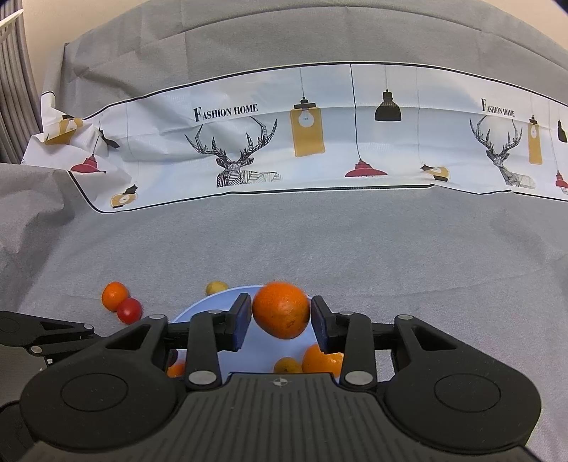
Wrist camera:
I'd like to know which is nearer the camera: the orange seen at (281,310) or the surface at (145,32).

The orange seen at (281,310)

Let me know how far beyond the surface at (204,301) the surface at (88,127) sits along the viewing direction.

14.8cm

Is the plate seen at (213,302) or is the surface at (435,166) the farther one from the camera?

The surface at (435,166)

